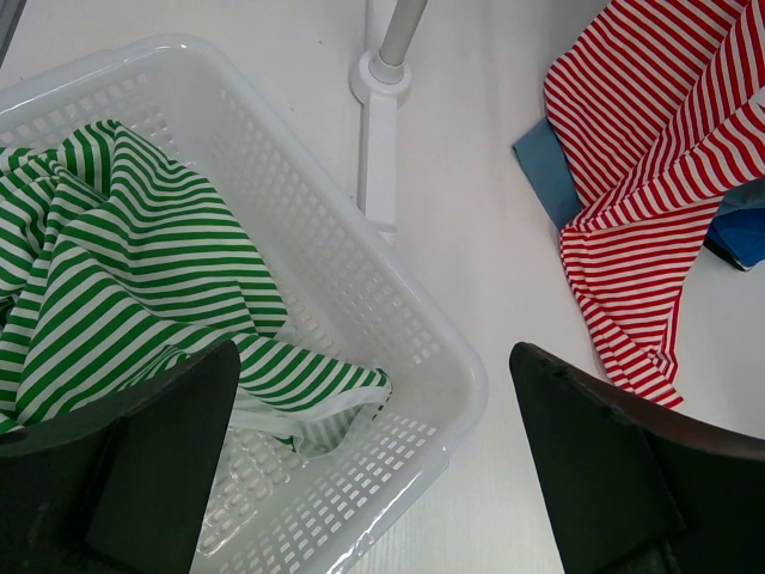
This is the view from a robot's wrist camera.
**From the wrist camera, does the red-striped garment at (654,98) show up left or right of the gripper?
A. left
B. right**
B

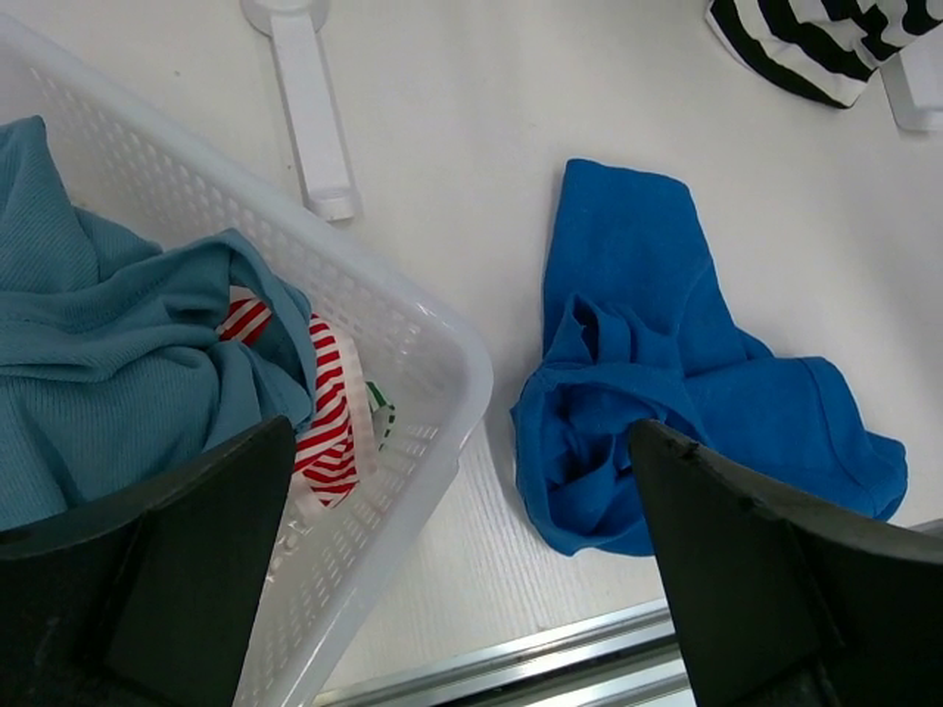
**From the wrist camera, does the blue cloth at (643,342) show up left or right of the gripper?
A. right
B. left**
A

